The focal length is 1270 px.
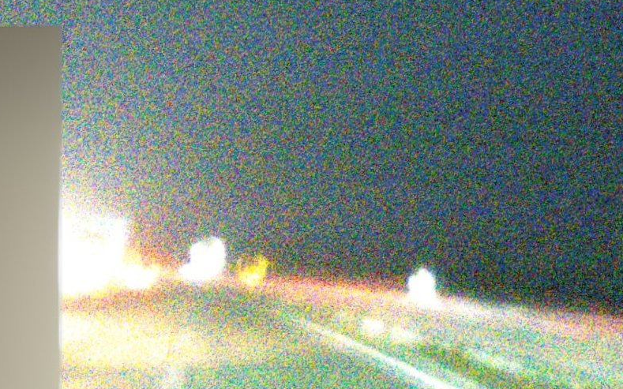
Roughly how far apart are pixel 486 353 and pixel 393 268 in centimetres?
516

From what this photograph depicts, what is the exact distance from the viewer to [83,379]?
16.8 metres

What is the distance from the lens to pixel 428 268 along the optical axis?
24.8 meters

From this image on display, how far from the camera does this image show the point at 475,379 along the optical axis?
17.2 meters

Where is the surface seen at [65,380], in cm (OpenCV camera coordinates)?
(-329, 237, 1680)

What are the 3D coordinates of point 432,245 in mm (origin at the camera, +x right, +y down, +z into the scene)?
(2321, 956, 24766)

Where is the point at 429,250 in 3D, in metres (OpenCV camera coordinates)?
(2.29, 1.04, 24.84)

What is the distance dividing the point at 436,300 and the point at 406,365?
13.9 feet

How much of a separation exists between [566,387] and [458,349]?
6.74m

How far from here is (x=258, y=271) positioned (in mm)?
75078

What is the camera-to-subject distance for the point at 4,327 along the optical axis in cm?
1305

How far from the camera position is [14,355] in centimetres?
1346

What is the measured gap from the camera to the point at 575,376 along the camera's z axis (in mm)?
14806

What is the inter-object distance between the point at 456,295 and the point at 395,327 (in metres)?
4.34

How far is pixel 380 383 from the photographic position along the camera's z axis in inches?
656

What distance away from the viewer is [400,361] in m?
21.3
